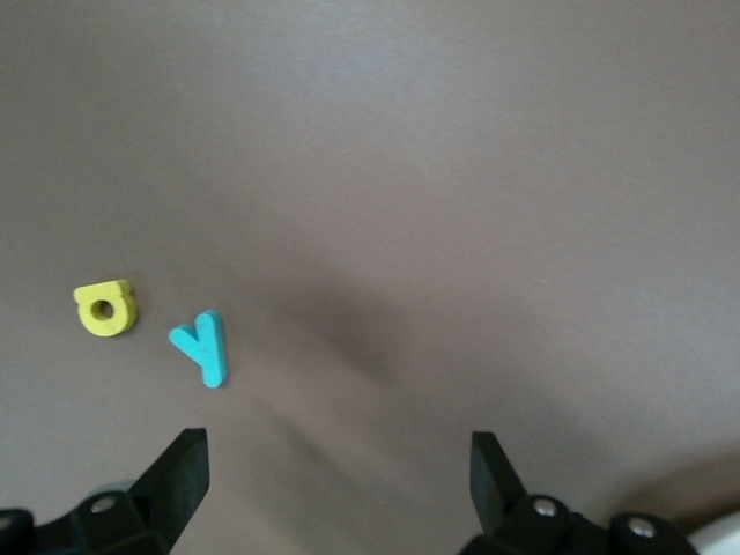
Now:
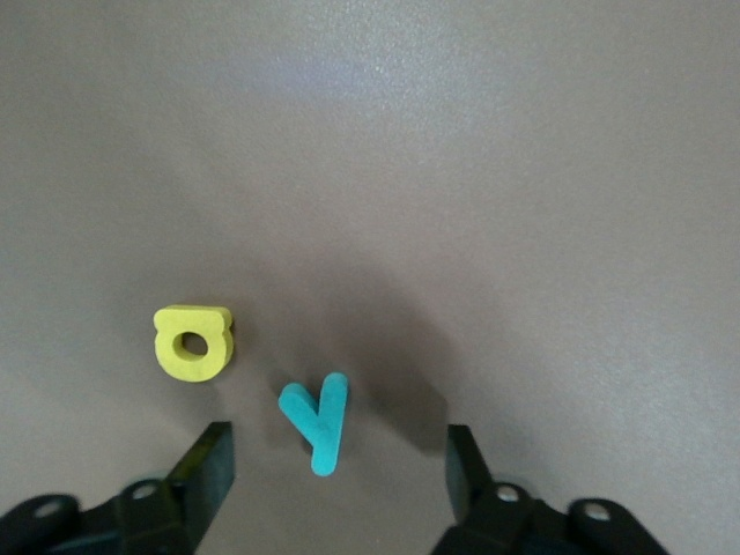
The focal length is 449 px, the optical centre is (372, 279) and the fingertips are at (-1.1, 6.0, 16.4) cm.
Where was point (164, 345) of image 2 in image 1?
[85, 313]
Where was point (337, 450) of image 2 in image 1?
[219, 365]
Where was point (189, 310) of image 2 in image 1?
[96, 284]
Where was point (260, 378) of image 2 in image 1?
[159, 325]
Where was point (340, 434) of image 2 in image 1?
[219, 353]
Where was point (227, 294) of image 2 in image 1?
[123, 269]
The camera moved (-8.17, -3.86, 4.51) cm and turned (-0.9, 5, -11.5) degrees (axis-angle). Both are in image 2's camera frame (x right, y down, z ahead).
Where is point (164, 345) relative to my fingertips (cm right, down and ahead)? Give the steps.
Match in image 1: (85, 313)
Lens distortion: small
With the camera's turn undone = (85, 313) rotated by (0.9, -5, 11.5) degrees = (26, 242)
Shift in x = 26 - 164 = -138 px
Pixels from centre = 26 - 372 = -346 px
Depth = (focal length × move right - pixels from centre × move ahead) / shift = (449 × (-8.17) - (-346) × 4.51) / (-138) = (-3668.33 - (-1560.46)) / (-138) = -2107.87 / (-138) = 15.3 cm
Right of the camera = (x - centre x) × depth / focal length = (164 - 372) × 15.3 / 449 = -7.1 cm
Down from the camera = (y - centre y) × depth / focal length = (345 - 279) × 15.3 / 449 = 2.2 cm
Offset = (right, down, depth) - fingertips = (-7.1, 2.2, 15.3) - (-1.1, 6.0, 16.4) = (-6.0, -3.8, -1.1) cm
Between the fingers? no
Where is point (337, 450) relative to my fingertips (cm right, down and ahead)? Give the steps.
Match in image 1: (219, 365)
Lens distortion: small
With the camera's turn undone = (219, 365) rotated by (0.9, -5, 11.5) degrees = (160, 323)
Shift in x = 160 - 337 = -177 px
Pixels from centre = 160 - 372 = -212 px
Depth = (focal length × move right - pixels from centre × move ahead) / shift = (449 × (-8.17) - (-212) × 4.51) / (-177) = (-3668.33 - (-956.12)) / (-177) = -2712.21 / (-177) = 15.3 cm
Right of the camera = (x - centre x) × depth / focal length = (337 - 372) × 15.3 / 449 = -1.2 cm
Down from the camera = (y - centre y) × depth / focal length = (450 - 279) × 15.3 / 449 = 5.8 cm
Offset = (right, down, depth) - fingertips = (-1.2, 5.8, 15.3) - (-1.1, 6.0, 16.4) = (-0.1, -0.2, -1.1) cm
Between the fingers? yes
